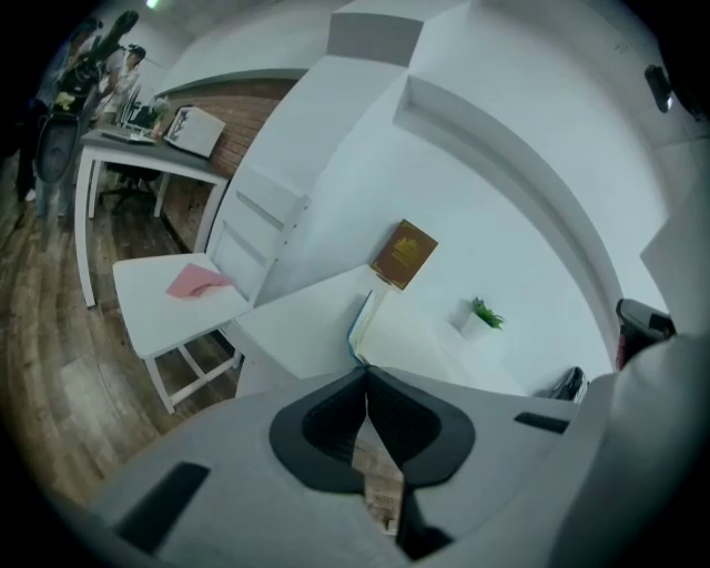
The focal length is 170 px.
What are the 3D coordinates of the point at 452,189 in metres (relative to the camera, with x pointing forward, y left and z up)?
(0.553, -0.363, 0.370)

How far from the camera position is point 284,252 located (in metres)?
0.547

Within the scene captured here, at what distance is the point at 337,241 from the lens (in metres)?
0.685

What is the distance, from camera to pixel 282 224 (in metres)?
0.500

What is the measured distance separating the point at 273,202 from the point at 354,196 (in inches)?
12.39

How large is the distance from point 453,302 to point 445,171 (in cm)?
53.0

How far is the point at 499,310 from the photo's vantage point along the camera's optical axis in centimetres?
59.4

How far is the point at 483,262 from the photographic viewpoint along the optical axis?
1.904ft

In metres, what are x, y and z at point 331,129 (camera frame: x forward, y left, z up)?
(0.432, 0.091, 0.510)

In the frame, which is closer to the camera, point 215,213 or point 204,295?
point 204,295

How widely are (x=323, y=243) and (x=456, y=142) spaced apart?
0.711 metres

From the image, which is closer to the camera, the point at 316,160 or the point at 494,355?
the point at 316,160

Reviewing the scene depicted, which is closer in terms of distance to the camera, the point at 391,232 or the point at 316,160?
the point at 316,160

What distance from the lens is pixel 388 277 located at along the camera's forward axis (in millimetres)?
633

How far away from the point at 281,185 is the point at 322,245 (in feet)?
0.957

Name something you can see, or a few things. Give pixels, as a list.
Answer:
- notebook [388,325]

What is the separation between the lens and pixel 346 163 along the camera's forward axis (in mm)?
528

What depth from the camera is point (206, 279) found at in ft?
1.685
